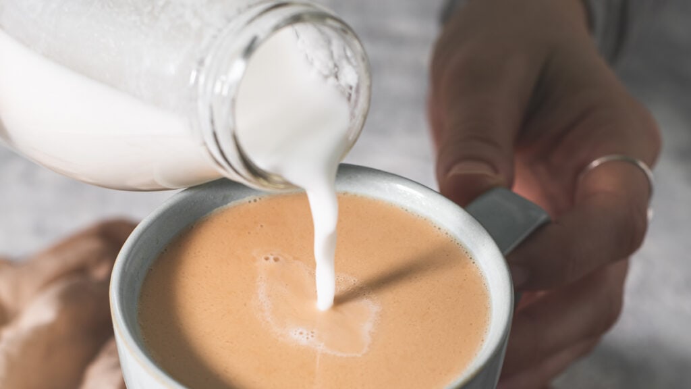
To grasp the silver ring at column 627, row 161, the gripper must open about 1.9 cm.
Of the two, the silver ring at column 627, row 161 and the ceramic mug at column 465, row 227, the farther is the silver ring.
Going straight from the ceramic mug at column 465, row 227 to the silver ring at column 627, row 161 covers 10.0 cm.
